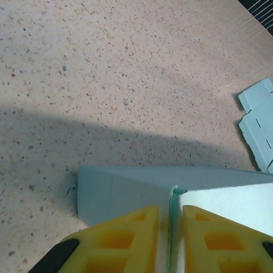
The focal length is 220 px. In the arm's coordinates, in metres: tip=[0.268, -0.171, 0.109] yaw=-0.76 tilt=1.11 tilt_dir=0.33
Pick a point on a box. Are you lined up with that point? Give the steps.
Box: pixel (230, 196)
Where the gripper would land if it went straight down: (170, 217)
Offset right in the picture ≈ 0.040 m
Offset up in the picture ≈ 0.013 m
Picture right, in the arm's axes = (cos(yaw), sin(yaw)) = (cos(-0.76), sin(-0.76)) = (0.725, -0.689)
Picture up, in the arm's axes = (-sin(yaw), cos(yaw)) = (0.689, 0.725)
Move = offset right × picture right + offset up × picture up = 0.040 × (0.725, -0.689) + 0.013 × (0.689, 0.725) = (0.038, -0.018) m
Goal = tip + move = (0.268, -0.171) + (0.038, -0.018) = (0.306, -0.189) m
Length of the move = √(0.038² + (-0.018)²) = 0.042 m
Lined up (within 0.02 m)? 0.042 ≥ 0.02, so no
